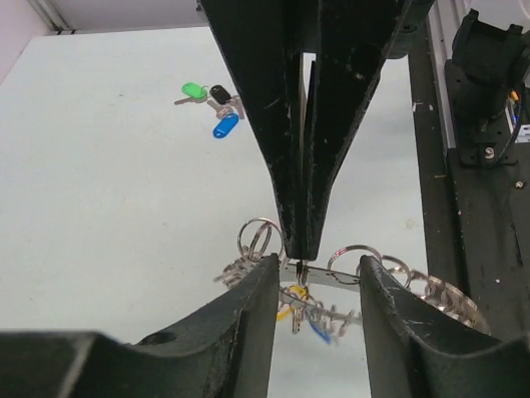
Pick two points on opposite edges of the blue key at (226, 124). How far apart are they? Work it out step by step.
Physical size ~ 4.9 cm
Edges: (214, 137), (237, 114)
Size in the image = sqrt((237 - 214)**2 + (137 - 114)**2) = 33 px
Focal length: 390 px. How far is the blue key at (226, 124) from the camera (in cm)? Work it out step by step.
Depth = focal length * physical size / size in the image = 390 * 4.9 / 33 = 57.9 cm
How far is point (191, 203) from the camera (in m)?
0.514
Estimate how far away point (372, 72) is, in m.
0.098
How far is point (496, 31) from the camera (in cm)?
40.8
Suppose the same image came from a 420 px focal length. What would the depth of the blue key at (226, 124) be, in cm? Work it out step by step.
Depth = focal length * physical size / size in the image = 420 * 4.9 / 33 = 62.4 cm
